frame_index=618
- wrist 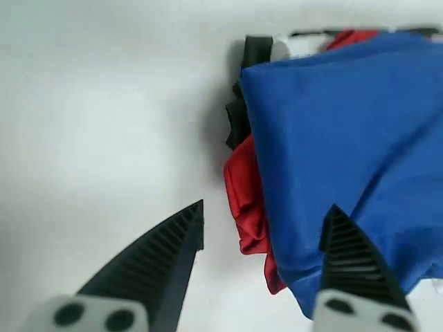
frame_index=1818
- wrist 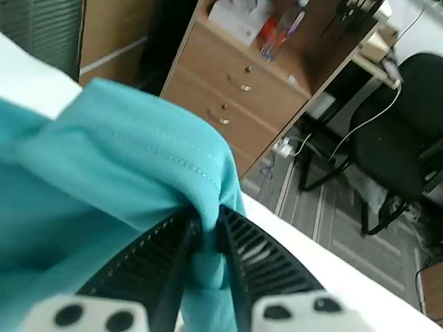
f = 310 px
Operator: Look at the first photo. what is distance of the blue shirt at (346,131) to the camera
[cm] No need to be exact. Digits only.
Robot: 15
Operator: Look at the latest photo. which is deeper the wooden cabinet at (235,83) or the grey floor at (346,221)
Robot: grey floor
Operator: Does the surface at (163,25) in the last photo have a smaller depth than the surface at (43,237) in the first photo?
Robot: No.
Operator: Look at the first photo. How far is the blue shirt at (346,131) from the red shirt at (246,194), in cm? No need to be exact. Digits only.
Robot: 6
